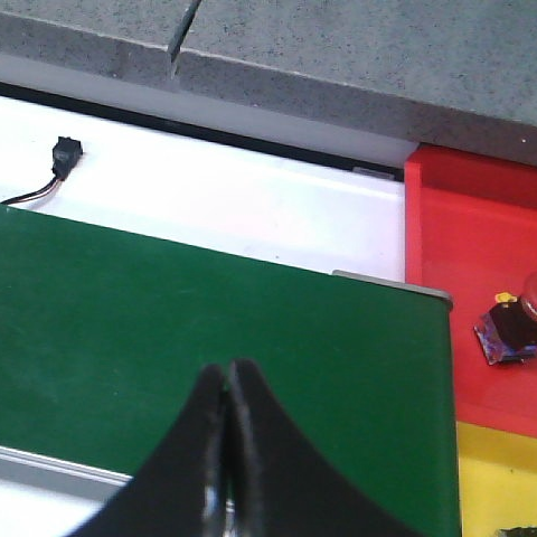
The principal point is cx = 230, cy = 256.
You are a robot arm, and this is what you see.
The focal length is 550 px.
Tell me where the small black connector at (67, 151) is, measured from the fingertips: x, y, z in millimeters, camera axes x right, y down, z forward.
(-142, -124, 361)
